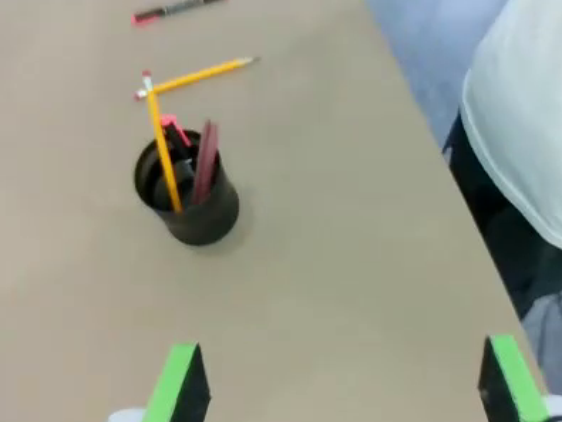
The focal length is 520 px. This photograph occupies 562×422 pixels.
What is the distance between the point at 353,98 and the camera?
1.910ft

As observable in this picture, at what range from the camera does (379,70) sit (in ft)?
1.94

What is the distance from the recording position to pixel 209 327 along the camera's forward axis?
50.6 cm

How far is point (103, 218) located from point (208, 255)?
0.13 m

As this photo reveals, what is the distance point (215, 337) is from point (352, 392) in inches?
5.67

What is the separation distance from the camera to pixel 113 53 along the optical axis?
0.64 m

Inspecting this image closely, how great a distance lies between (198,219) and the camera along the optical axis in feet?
1.57

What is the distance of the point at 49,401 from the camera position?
492 millimetres

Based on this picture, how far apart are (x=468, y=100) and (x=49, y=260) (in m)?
0.56

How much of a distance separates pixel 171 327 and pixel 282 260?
133mm

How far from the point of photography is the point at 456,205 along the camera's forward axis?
1.717ft

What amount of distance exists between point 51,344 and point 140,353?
4.19 inches

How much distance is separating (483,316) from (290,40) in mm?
396

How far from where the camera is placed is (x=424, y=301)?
492 mm

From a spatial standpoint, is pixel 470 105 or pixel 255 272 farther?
pixel 470 105

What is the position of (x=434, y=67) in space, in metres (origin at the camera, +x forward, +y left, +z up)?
(1.687, -0.525, 0.500)

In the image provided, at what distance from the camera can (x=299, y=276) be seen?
515mm

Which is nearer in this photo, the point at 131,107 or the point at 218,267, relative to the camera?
the point at 218,267

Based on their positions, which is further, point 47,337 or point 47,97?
point 47,97

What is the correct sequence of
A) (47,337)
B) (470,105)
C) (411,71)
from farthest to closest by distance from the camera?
(411,71) → (470,105) → (47,337)

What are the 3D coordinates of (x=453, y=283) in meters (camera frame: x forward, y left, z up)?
(0.495, -0.172, -0.074)

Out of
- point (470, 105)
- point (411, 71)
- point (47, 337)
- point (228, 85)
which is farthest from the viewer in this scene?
point (411, 71)

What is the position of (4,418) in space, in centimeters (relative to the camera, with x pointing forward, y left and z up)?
(48.8, 31.2, -22.8)
